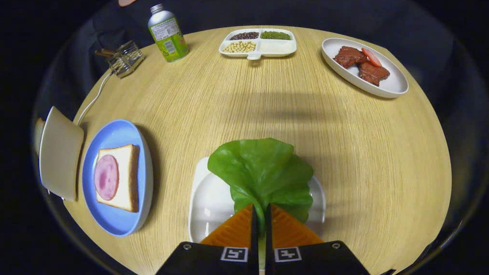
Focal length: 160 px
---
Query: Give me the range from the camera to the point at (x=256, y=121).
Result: about 211 mm
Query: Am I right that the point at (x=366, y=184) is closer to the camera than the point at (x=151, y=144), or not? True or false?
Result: true
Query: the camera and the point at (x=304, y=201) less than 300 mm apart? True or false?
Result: true
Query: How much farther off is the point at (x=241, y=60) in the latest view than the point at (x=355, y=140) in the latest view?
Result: about 103 mm
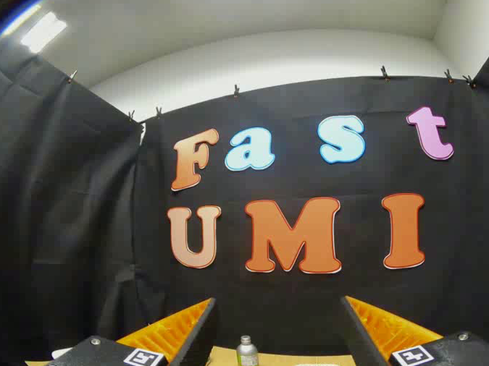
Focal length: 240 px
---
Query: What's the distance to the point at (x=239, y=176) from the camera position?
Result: about 986 mm
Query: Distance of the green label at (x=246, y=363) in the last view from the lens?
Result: about 474 mm
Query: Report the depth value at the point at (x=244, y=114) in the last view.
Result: about 1056 mm
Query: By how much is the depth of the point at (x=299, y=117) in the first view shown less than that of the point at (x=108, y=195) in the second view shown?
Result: 959 mm
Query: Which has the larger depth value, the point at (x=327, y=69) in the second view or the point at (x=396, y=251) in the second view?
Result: the point at (x=327, y=69) in the second view
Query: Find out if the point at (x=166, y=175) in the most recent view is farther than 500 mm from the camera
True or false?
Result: true
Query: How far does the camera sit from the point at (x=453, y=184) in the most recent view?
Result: about 592 mm
